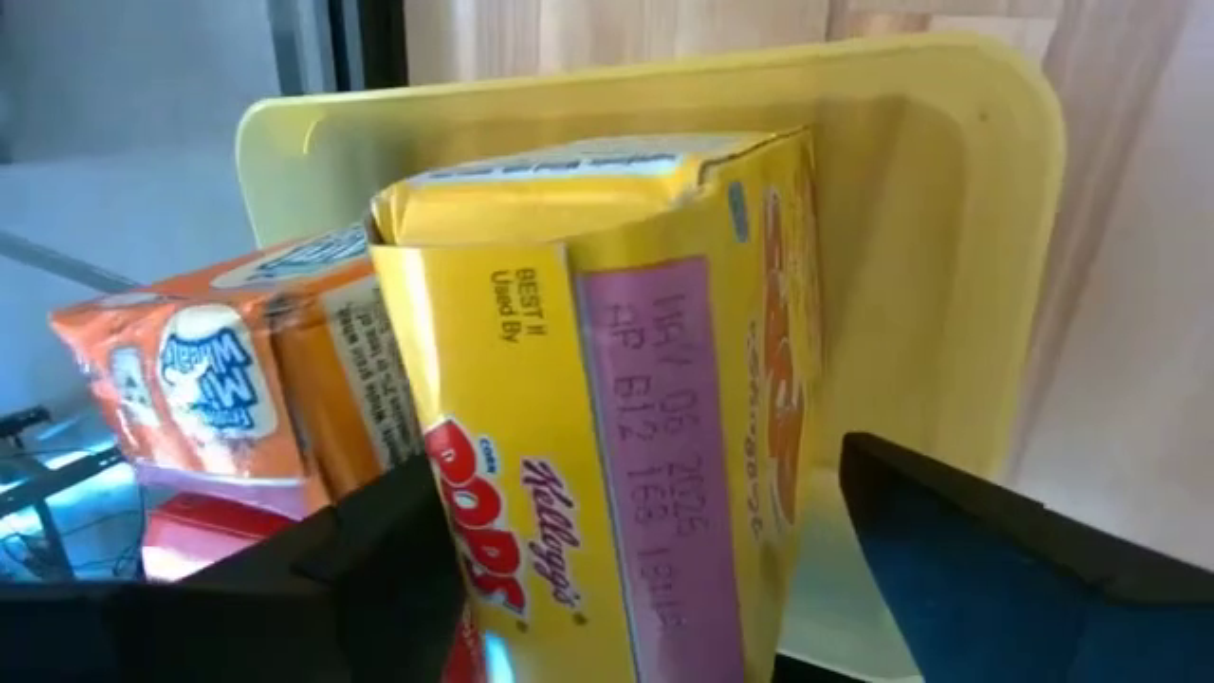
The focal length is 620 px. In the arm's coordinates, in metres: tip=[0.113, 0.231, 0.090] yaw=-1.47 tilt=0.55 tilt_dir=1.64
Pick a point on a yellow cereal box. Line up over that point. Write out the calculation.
Yellow cereal box: pixel (626, 382)
Going straight down, the gripper lands at: (669, 454)
Gap right in the image ≈ 0.013 m, ignoring height (the point only appears left of the landing spot because of the viewpoint)
Gap up in the image ≈ 0.030 m
Image right, in the arm's axes = (cos(yaw), sin(yaw)) = (cos(-1.47), sin(-1.47)) = (0.101, -0.995)
Image up, in the arm's axes = (-sin(yaw), cos(yaw)) = (0.995, 0.101)
Move = gap right × image right + gap up × image up = 0.013 × (0.101, -0.995) + 0.030 × (0.995, 0.101) = (0.031, -0.010) m
New position = tip + move = (0.113, 0.231) + (0.031, -0.010) = (0.144, 0.221) m
Distance to move = √(0.031² + (-0.010)²) = 0.033 m
Lined up before the move (within 0.02 m)? 0.033 ≥ 0.02, so no
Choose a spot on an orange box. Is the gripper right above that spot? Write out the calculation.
Orange box: pixel (230, 382)
Going straight down, the gripper lands at: (669, 454)
Gap right in the image ≈ -0.053 m
Gap up in the image ≈ 0.018 m
Image right, in the arm's axes = (cos(yaw), sin(yaw)) = (cos(-1.47), sin(-1.47)) = (0.101, -0.995)
Image up, in the arm's axes = (-sin(yaw), cos(yaw)) = (0.995, 0.101)
Move = gap right × image right + gap up × image up = -0.053 × (0.101, -0.995) + 0.018 × (0.995, 0.101) = (0.013, 0.055) m
New position = tip + move = (0.113, 0.231) + (0.013, 0.055) = (0.126, 0.286) m
Distance to move = √(0.013² + 0.055²) = 0.057 m
Lined up (within 0.02 m)? 0.057 ≥ 0.02, so no
